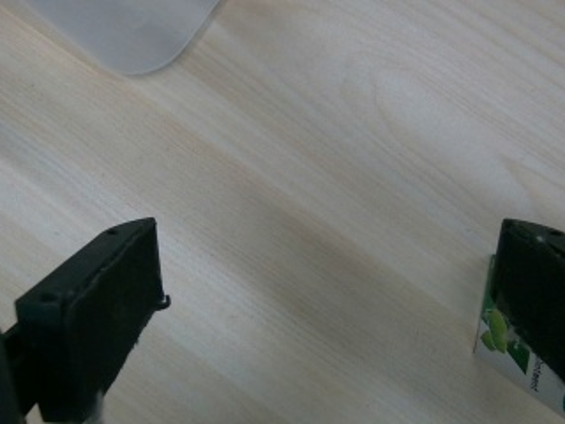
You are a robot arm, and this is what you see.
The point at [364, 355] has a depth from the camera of 6.5 in.
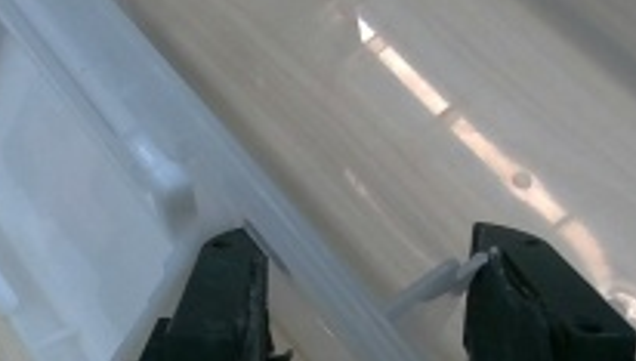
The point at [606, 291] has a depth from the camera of 7.0 in.
